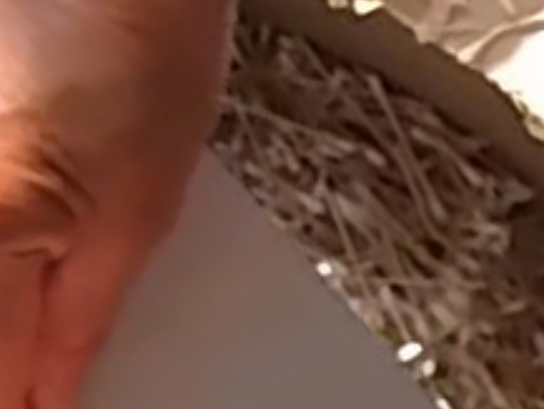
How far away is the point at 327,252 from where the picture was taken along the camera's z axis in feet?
2.403

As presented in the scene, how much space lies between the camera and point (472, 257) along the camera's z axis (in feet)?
2.474

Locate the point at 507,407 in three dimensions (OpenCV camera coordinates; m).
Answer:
(0.107, 0.093, 0.779)

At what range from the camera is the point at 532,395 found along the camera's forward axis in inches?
31.38

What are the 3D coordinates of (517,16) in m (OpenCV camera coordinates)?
(0.126, -0.097, 0.857)

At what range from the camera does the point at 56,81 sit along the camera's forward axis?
292 millimetres

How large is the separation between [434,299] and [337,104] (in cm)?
9.8

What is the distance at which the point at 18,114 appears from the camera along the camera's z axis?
0.288 meters

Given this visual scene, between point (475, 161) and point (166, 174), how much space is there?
1.536 feet

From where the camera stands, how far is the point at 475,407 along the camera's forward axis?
76.8 cm

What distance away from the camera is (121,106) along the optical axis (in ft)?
0.975

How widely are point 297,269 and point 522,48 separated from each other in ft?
1.641

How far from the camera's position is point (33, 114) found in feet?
0.948

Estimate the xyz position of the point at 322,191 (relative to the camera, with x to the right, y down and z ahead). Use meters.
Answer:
(0.022, -0.006, 0.735)

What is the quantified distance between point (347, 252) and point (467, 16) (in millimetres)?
180

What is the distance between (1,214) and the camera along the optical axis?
283mm
